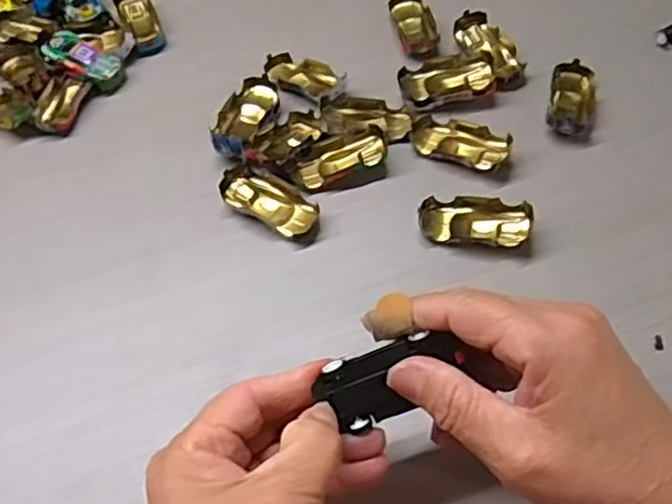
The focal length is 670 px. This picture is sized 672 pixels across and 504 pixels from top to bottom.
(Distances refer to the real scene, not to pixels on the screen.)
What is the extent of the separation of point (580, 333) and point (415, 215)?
0.17 meters

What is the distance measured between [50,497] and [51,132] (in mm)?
251

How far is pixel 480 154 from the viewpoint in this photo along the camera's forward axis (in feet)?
1.40

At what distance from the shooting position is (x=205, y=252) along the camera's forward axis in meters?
0.40

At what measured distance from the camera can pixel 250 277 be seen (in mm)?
391

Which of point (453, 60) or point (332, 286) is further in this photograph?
point (453, 60)

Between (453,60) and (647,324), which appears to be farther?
(453,60)

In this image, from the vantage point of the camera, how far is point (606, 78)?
47.4cm

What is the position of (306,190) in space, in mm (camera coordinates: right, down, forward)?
(-18, -39, 414)

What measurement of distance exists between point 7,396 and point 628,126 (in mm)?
409

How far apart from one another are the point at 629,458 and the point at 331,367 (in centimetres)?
11.4

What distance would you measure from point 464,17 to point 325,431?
346 millimetres

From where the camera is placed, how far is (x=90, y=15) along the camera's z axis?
1.664 ft

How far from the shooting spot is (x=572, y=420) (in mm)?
235

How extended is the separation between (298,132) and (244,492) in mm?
272

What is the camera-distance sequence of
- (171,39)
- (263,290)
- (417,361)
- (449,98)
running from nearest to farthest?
1. (417,361)
2. (263,290)
3. (449,98)
4. (171,39)

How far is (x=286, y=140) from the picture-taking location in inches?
17.79

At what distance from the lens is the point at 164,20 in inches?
20.99

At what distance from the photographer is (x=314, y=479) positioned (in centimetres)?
24.1

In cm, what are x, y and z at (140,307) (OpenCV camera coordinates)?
(-11.2, 3.2, 38.0)

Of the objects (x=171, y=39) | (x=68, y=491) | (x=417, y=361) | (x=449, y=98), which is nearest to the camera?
(x=417, y=361)

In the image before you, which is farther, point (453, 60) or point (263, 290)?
point (453, 60)

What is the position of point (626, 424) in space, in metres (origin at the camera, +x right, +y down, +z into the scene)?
(0.101, 0.060, 0.234)
